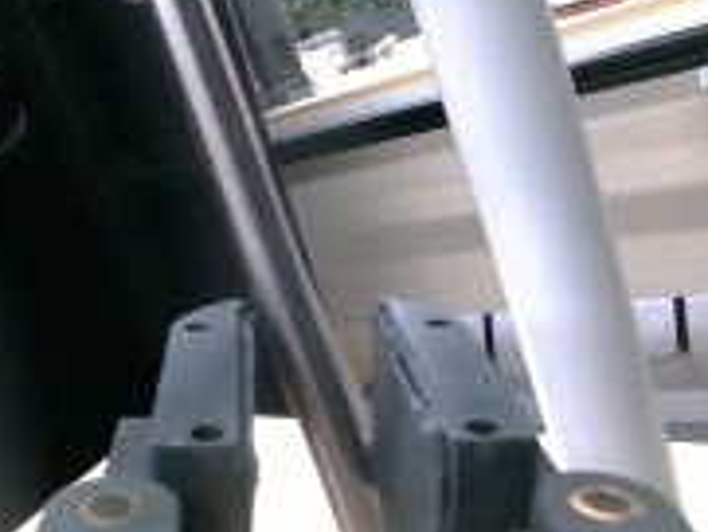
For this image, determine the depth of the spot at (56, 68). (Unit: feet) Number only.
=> 4.7
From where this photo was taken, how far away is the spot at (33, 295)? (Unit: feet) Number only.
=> 4.9
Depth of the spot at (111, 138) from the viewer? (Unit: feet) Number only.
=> 4.9
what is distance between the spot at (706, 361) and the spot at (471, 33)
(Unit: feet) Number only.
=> 5.7
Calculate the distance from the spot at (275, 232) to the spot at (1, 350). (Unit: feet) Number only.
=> 4.9
